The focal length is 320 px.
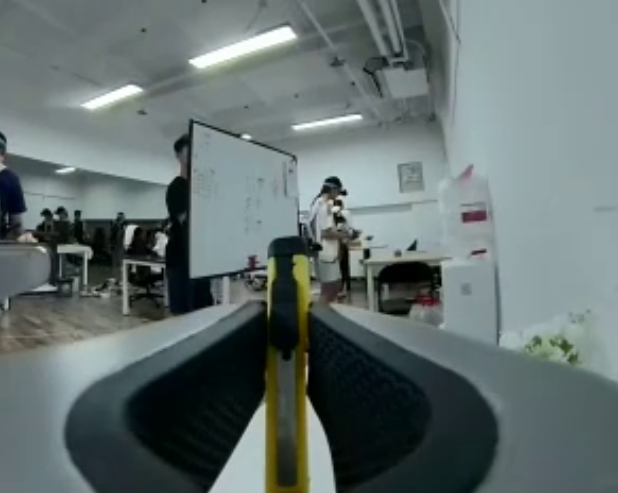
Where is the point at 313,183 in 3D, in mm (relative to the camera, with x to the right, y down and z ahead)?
(82, -1111, 5665)

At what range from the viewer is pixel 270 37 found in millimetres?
2371

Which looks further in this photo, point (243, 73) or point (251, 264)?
point (243, 73)

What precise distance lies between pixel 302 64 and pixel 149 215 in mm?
3422

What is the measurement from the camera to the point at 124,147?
500.3 centimetres

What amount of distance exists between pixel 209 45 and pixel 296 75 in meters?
1.411

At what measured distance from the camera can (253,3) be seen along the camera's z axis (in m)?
2.712

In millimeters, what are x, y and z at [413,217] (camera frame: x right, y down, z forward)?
(1659, -412, 5034)

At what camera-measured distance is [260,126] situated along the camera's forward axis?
5.382 metres

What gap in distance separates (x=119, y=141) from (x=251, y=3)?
3657 mm

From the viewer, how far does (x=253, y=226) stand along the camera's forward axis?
214.8 centimetres

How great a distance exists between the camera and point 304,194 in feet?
18.679

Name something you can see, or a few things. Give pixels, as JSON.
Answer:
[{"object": "knife", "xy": [283, 413]}]

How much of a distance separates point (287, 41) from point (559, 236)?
3.826 metres

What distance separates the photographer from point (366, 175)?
205.81 inches

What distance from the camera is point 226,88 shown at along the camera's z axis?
4578mm

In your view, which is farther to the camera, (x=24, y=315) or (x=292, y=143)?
(x=292, y=143)

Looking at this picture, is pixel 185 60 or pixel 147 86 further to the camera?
pixel 147 86
